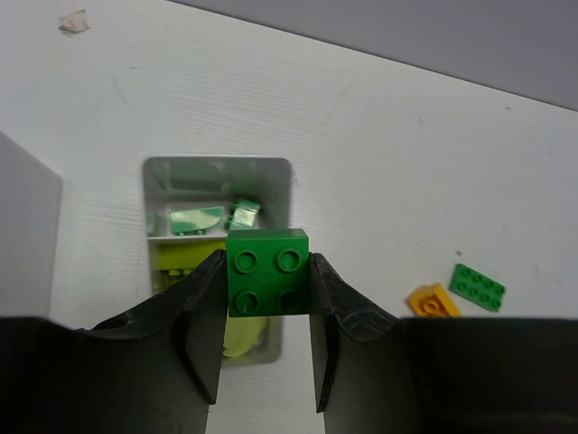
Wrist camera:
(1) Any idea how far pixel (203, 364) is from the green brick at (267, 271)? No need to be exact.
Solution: I'd say 48 mm.
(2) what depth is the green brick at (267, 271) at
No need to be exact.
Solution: 137 mm.
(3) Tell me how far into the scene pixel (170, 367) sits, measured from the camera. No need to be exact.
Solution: The camera is 70 mm from pixel (170, 367).
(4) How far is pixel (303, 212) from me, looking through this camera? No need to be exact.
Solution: Around 369 mm.
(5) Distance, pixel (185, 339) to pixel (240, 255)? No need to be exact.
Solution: About 58 mm, straight-line.
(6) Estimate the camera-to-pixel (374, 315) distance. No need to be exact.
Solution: It's 82 mm away.
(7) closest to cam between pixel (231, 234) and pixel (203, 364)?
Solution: Pixel (203, 364) is closer.
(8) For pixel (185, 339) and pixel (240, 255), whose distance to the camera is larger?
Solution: Pixel (240, 255) is the farther one.
